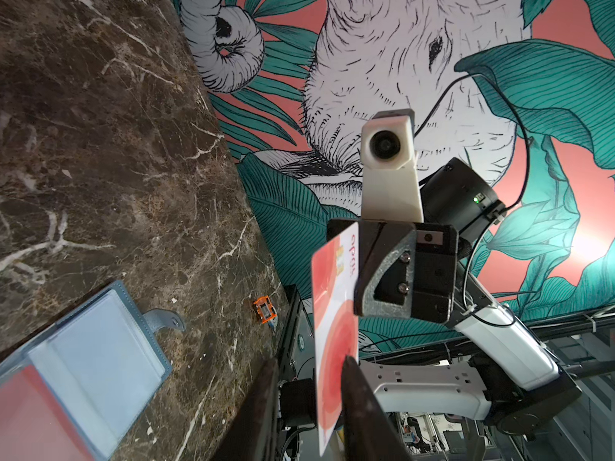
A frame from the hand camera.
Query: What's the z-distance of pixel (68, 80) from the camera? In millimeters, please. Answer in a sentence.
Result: Pixel (68, 80) sits 247mm from the camera.
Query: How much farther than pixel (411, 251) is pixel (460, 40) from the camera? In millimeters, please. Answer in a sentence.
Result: The depth of pixel (460, 40) exceeds that of pixel (411, 251) by 340mm.
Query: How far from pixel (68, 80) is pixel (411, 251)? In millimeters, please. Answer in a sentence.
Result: A string stretched from pixel (411, 251) to pixel (68, 80) would measure 348mm.
